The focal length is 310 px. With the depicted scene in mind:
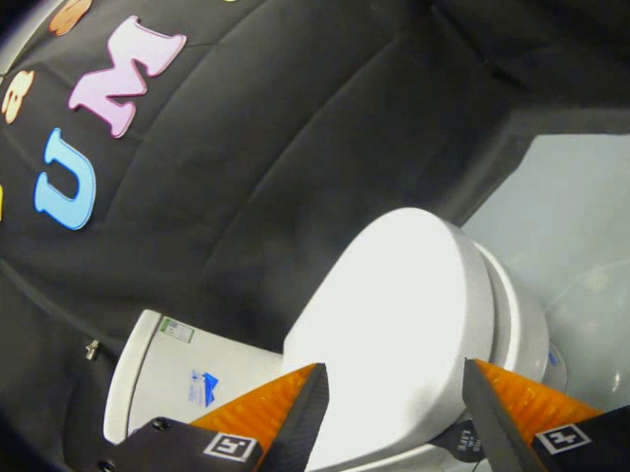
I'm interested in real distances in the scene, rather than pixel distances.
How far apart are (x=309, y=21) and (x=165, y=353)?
0.891 m

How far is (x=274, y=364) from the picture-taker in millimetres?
559

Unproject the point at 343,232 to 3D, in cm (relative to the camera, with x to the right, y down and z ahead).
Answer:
(8.2, -1.3, 90.3)

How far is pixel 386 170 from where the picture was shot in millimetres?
816

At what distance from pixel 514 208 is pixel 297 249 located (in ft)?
2.045

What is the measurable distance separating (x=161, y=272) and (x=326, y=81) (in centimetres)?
82.0

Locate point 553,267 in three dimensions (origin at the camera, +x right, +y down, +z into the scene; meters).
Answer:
(0.484, 0.075, 0.502)

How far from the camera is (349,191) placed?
84.4cm

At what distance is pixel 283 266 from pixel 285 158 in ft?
1.217

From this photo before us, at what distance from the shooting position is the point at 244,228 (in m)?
0.888

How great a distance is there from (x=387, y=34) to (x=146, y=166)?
0.764 meters

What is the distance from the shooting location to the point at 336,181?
0.830 meters

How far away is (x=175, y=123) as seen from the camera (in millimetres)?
735

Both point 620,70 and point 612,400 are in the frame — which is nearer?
point 612,400

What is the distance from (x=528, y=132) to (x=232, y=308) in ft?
3.820

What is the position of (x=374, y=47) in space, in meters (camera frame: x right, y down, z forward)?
(0.117, -0.557, 0.657)

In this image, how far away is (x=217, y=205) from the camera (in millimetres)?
852

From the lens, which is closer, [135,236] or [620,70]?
[620,70]

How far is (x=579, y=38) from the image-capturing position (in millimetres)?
358

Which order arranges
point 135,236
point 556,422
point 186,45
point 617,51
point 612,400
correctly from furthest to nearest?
1. point 135,236
2. point 186,45
3. point 617,51
4. point 612,400
5. point 556,422

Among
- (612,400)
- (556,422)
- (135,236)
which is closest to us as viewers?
(556,422)

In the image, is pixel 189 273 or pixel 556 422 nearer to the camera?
pixel 556 422

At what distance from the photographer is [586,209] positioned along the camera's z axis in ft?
1.573
